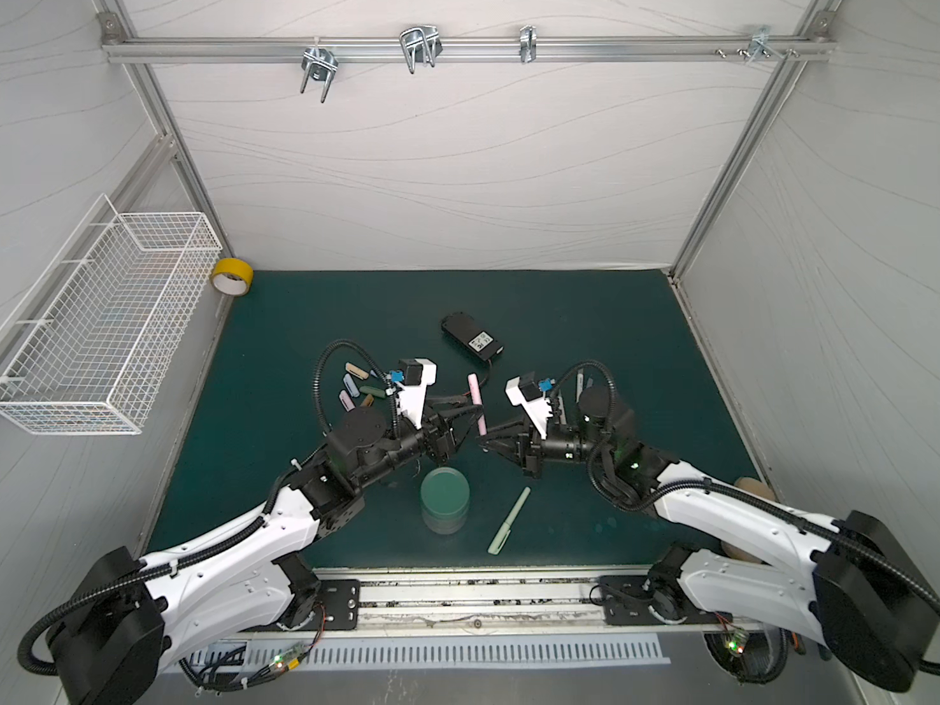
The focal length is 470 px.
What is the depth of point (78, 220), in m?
0.697
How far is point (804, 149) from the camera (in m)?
0.863
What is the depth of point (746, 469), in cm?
91.9
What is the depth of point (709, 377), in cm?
105.8
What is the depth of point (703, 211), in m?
1.121
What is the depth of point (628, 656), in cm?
71.4
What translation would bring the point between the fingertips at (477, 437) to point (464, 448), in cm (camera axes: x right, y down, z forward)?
-2.5, -0.3, -7.1
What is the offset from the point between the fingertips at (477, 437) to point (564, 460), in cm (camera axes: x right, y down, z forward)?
12.2, 1.8, -5.8
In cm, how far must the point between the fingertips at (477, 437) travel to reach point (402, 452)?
14.9
